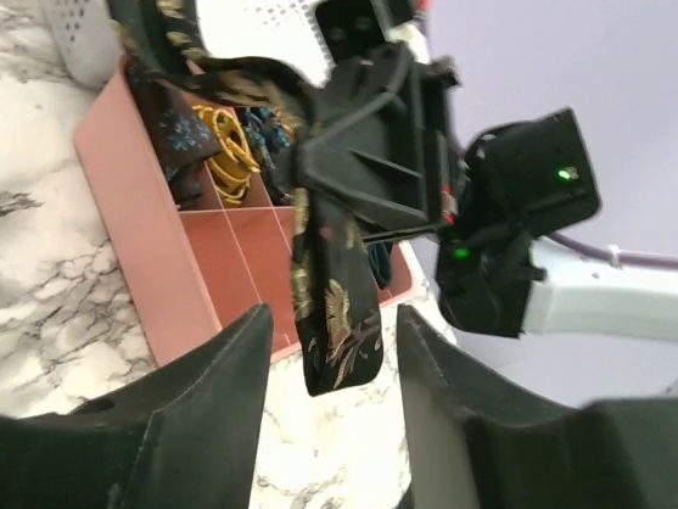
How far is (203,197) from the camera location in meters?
0.36

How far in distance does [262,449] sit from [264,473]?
0.02 meters

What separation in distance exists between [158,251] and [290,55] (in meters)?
0.39

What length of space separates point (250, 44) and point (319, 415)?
0.48 metres

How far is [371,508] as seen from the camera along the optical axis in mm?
465

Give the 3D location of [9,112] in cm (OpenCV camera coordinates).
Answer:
(-22.9, -9.9, 33.4)

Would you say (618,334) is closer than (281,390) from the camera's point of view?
Yes

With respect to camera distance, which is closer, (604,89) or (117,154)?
(117,154)

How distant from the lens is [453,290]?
0.33 m

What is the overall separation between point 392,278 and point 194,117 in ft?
0.93

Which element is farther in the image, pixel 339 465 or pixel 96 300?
pixel 339 465

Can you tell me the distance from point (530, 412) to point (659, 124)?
756 mm

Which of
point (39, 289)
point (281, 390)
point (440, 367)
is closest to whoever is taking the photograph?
point (440, 367)

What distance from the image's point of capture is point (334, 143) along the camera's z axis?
19.2 cm

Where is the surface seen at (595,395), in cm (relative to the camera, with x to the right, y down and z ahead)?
(42.1, 23.0, 76.4)

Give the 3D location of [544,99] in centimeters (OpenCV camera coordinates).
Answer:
(31.4, -23.7, 71.6)

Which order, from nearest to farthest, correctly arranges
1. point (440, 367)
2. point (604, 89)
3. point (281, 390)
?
1. point (440, 367)
2. point (281, 390)
3. point (604, 89)

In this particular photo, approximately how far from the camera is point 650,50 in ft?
2.12

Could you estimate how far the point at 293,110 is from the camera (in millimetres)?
206

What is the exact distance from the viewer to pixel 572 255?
33.9 centimetres

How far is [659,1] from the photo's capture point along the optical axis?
630mm

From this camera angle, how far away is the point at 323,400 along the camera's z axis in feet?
1.55

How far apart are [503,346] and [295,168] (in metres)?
0.73
